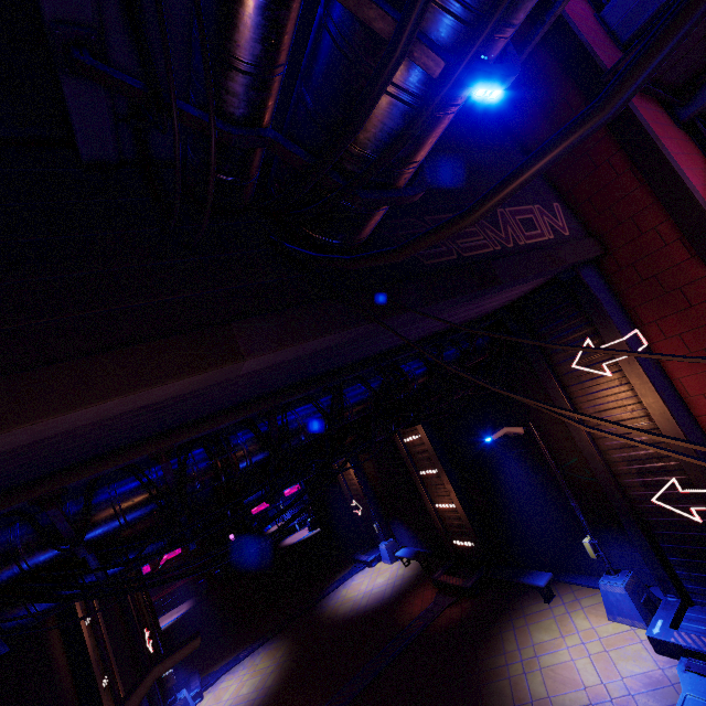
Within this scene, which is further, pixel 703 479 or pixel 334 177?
pixel 703 479

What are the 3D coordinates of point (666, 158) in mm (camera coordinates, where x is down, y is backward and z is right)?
(-4216, -7645, 6796)

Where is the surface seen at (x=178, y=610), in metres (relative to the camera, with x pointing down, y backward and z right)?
(22.62, -31.00, -15.35)

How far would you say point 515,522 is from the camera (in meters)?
14.0

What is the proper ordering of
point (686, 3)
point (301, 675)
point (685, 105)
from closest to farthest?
point (686, 3) < point (685, 105) < point (301, 675)

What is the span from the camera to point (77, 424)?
343 cm

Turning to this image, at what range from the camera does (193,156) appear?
4.17 metres

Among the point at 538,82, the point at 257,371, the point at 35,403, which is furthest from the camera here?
the point at 538,82

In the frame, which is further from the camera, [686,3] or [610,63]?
[610,63]

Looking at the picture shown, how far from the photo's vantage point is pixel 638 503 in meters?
9.55

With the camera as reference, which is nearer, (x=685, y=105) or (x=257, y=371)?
(x=257, y=371)

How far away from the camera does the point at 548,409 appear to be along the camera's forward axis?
242cm

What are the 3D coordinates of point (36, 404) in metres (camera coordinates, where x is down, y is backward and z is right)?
(0.44, -3.03, -2.71)

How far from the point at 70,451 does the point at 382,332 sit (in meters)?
4.67

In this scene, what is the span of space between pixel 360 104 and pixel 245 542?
174 ft

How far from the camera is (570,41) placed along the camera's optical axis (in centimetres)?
840

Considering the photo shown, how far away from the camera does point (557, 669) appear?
9.40 metres

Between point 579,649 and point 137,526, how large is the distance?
1177cm

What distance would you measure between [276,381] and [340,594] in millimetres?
18734

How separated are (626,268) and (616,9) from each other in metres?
8.30

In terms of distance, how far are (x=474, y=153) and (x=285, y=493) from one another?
51109 mm

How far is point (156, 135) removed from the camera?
441 centimetres

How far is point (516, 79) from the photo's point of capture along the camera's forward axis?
973cm
